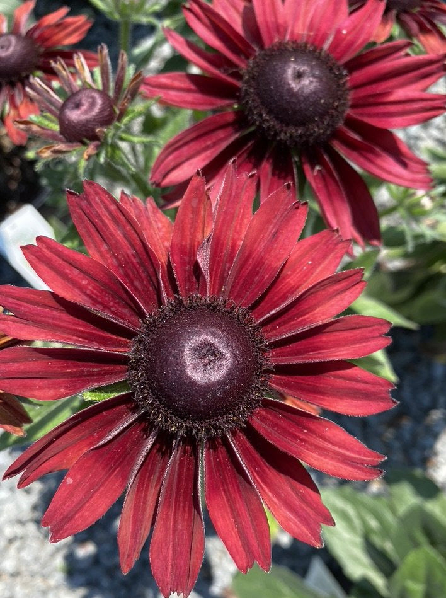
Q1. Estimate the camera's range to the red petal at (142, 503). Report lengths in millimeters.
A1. I'd say 186 millimeters.

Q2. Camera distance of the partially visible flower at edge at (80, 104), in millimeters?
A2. The partially visible flower at edge at (80, 104) sits about 204 millimeters away.

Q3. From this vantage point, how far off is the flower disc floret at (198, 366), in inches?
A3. Approximately 7.2 inches.

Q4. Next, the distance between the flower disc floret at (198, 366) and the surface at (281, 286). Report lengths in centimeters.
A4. That's roughly 2.8 centimeters.

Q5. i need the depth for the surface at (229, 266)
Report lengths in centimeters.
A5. Somewhere near 19.6 centimeters.

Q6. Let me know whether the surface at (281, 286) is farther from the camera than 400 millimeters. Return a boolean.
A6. False

